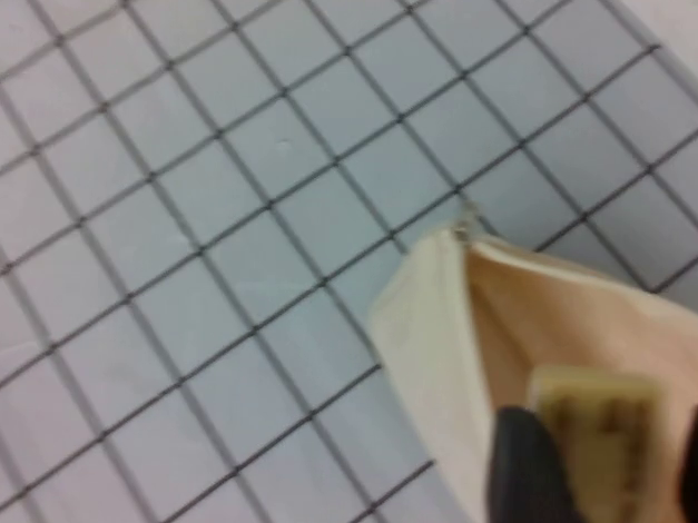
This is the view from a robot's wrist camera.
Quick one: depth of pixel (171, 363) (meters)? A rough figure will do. 0.32m
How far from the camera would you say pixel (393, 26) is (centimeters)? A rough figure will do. 37cm
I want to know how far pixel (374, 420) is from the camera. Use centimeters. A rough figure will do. 31cm
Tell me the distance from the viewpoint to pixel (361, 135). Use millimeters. 351mm
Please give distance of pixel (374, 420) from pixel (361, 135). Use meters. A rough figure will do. 0.15m
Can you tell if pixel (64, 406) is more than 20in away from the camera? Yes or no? No
